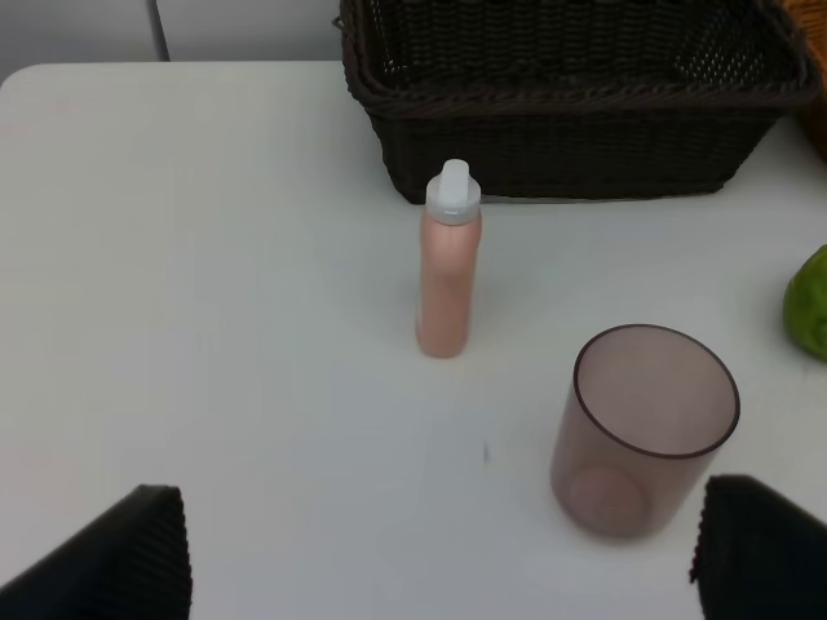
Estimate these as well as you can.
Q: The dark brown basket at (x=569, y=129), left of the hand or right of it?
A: right
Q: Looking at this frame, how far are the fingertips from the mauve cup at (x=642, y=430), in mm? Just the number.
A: 299
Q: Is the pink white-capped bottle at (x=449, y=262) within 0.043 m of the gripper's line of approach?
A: no
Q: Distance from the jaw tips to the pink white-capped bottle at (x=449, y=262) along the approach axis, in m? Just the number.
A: 0.286
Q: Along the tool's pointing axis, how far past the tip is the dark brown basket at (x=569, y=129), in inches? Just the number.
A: 15.8
